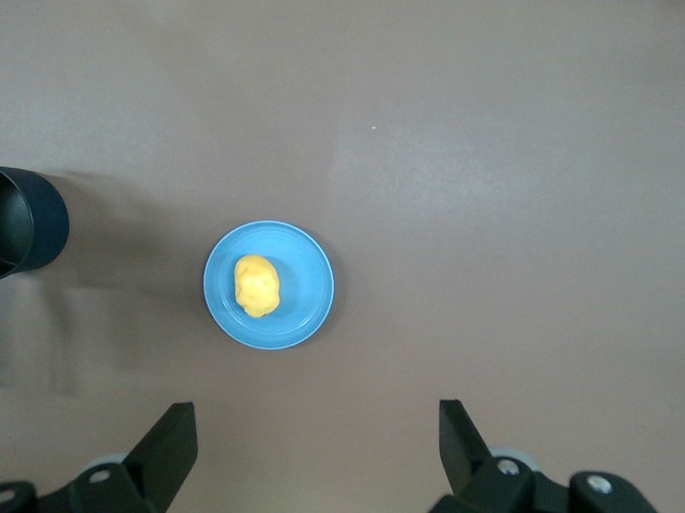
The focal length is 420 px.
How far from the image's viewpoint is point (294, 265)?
0.630 metres

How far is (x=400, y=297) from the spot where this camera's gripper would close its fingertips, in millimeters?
484

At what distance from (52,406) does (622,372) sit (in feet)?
3.015

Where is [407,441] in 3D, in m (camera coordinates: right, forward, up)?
(0.100, 0.665, -0.297)

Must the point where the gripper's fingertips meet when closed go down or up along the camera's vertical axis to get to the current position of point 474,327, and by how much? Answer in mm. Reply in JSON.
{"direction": "down", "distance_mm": 48}

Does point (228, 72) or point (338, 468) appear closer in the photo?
point (228, 72)

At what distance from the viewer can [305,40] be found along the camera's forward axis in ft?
1.963

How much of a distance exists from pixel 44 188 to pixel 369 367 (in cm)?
55.7

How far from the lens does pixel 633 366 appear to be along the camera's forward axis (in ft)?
2.093

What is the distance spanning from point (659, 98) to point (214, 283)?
706mm

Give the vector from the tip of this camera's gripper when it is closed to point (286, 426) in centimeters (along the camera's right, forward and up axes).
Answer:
(-8.4, 50.5, -21.4)

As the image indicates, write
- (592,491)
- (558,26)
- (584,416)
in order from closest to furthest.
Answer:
1. (592,491)
2. (558,26)
3. (584,416)

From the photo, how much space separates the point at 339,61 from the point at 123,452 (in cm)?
71.5

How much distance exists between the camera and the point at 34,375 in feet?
2.209

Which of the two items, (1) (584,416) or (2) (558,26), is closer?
(2) (558,26)

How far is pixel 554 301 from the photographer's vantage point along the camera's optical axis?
630 millimetres

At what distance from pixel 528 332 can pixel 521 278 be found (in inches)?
3.41

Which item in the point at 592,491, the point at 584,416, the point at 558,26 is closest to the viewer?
the point at 592,491

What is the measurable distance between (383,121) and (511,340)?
387 mm

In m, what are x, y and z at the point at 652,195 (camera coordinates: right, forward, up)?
(0.455, 0.607, 0.094)

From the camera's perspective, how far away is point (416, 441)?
66.4 centimetres

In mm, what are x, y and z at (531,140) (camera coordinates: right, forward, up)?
(273, 604, 173)

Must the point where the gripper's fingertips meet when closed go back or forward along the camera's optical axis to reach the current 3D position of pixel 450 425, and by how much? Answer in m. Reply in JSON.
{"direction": "back", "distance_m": 0.032}

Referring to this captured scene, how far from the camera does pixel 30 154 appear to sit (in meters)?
0.630

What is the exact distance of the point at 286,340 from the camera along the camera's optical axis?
2.081 ft

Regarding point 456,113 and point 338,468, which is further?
point 338,468

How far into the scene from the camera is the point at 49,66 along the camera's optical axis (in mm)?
615
